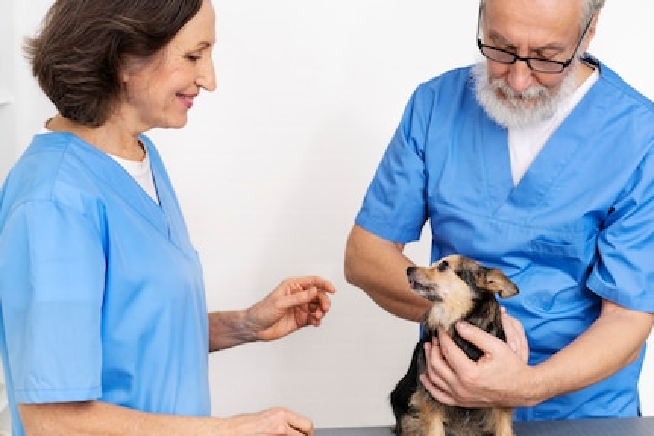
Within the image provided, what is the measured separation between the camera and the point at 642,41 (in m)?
3.36

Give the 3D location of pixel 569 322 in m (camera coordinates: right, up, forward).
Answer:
(0.45, -0.19, 2.02)

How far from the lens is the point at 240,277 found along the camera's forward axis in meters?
3.39

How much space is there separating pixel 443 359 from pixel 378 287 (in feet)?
1.67

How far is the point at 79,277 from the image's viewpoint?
58.8 inches

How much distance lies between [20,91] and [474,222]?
172 cm

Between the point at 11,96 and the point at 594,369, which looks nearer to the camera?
the point at 594,369

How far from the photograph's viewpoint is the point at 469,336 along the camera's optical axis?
1.74 meters

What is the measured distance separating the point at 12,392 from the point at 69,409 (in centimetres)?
15

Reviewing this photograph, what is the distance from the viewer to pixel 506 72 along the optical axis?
199 centimetres

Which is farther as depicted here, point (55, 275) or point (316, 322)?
point (316, 322)

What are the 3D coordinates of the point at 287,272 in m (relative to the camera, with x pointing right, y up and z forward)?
(-0.12, -0.17, 3.39)

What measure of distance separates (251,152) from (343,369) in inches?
29.4

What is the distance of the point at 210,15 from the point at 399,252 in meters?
0.74

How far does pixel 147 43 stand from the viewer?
1.64 metres

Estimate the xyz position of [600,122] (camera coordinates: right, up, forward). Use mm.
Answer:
(515, 180, 2050)

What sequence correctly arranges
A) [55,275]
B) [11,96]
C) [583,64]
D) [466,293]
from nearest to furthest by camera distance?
[55,275]
[466,293]
[583,64]
[11,96]

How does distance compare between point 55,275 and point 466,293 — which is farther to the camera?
point 466,293

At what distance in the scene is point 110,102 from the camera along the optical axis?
1.67 meters

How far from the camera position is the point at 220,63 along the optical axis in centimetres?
328

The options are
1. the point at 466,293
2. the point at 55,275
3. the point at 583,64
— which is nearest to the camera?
the point at 55,275

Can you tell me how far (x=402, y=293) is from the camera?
216cm

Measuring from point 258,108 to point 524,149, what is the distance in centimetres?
136
